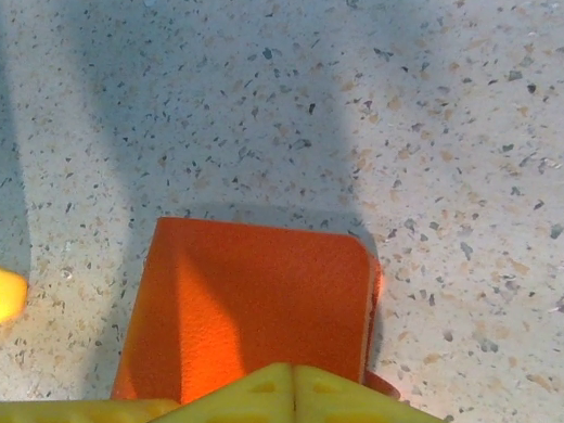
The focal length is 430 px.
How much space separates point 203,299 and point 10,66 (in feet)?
0.605

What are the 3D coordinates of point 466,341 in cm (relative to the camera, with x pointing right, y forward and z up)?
(4.3, 9.6, -3.0)

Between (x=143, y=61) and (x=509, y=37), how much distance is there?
132 millimetres

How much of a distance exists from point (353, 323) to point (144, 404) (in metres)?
0.051

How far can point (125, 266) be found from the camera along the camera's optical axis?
14.7 cm

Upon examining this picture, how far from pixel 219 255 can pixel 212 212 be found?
0.027 m

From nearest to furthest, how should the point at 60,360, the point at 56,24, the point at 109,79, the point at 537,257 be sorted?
the point at 537,257
the point at 60,360
the point at 109,79
the point at 56,24

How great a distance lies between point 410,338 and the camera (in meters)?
0.101

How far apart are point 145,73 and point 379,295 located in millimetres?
127

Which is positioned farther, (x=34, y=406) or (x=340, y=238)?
(x=340, y=238)

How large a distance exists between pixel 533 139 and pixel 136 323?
0.115 metres

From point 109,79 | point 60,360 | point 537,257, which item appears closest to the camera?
point 537,257

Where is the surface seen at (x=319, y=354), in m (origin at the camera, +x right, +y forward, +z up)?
(0.009, 0.097, -0.033)

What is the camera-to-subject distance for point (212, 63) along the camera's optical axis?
0.516 feet

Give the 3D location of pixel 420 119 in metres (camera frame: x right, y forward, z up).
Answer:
(0.038, 0.117, 0.025)

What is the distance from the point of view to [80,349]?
5.68 inches

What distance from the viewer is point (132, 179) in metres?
0.157

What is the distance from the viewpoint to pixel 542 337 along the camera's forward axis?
0.090 meters

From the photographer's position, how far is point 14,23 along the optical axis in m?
0.228

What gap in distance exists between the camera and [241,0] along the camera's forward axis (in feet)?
0.527

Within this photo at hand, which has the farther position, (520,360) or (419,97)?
(419,97)

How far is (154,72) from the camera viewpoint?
16.9cm

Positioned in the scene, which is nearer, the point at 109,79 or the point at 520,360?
the point at 520,360
